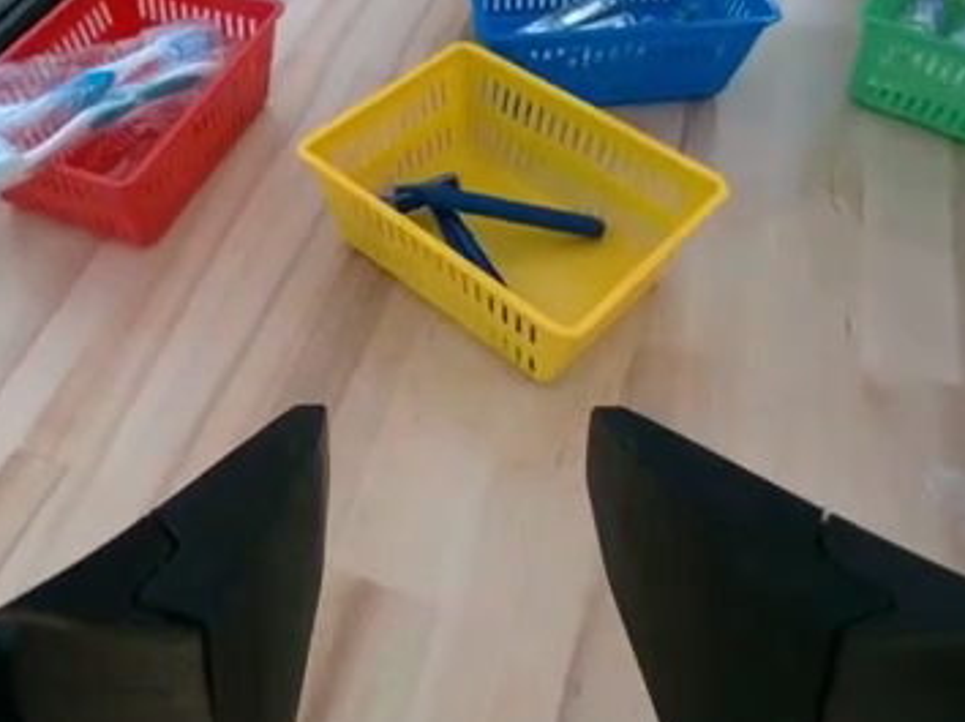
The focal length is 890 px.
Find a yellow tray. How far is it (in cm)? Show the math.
Pixel: (470, 118)
Edges: (420, 296), (568, 97)
Span in the image = √((568 − 420)² + (296 − 97)²) = 248 px
Physical span ≈ 11.6 cm
Distance = focal length × physical span ÷ span in the image = 890 × 11.6 ÷ 248 = 41.6 cm
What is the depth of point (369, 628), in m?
0.308
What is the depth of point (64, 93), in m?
0.402
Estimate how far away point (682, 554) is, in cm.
8.0
